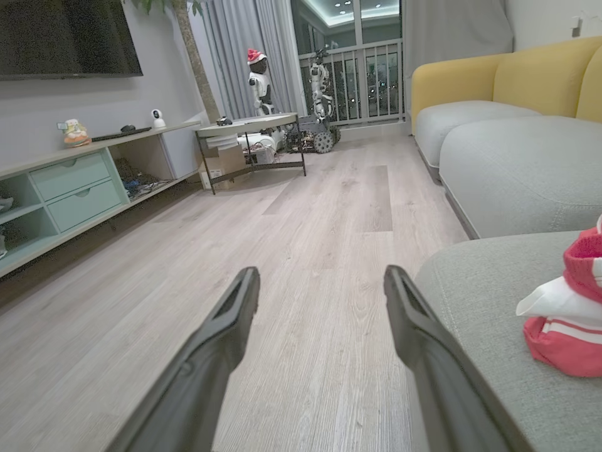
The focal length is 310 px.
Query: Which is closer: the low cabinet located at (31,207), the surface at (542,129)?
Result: surface at (542,129)
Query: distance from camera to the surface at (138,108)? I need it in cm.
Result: 239
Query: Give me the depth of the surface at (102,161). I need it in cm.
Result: 170
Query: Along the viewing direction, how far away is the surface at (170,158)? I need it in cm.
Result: 219
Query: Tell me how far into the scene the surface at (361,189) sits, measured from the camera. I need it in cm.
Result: 192
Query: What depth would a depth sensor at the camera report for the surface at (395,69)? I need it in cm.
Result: 347
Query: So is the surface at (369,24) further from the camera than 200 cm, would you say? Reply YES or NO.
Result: YES
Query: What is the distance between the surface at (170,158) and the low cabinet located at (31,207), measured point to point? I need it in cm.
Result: 92
